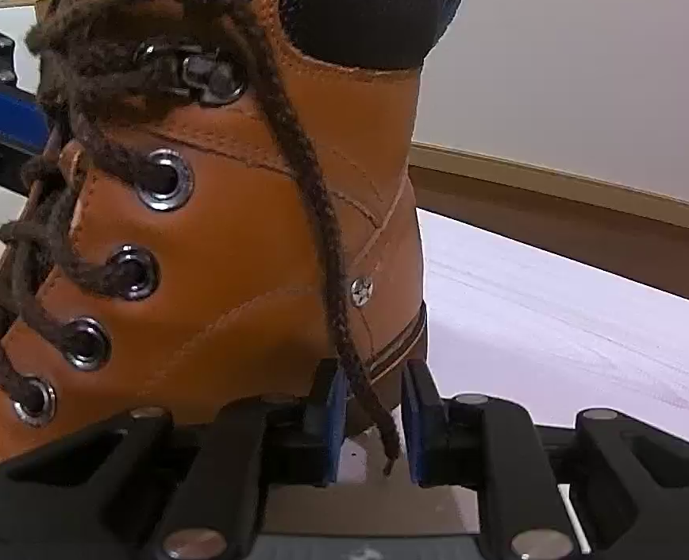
less depth (the white table at (644, 334) vs pixel (538, 176)) - the white table at (644, 334)
less depth (pixel (483, 117) vs pixel (100, 373)) - pixel (100, 373)
less depth (pixel (663, 274) vs pixel (585, 144)) - pixel (663, 274)
less depth (pixel (665, 144) vs pixel (152, 252)) - pixel (152, 252)
